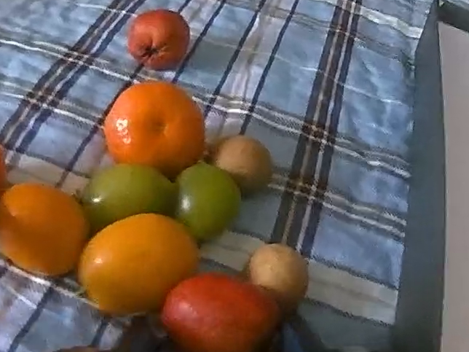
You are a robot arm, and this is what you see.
### Rejecting the object shown higher in the frame, which of the red fruit seen at 157,37 or the green fruit seen at 210,195 would be chosen?
the green fruit

### If the photo is cropped starting at the lower edge, would the green fruit seen at 210,195 be removed before the red fruit seen at 157,37?
yes

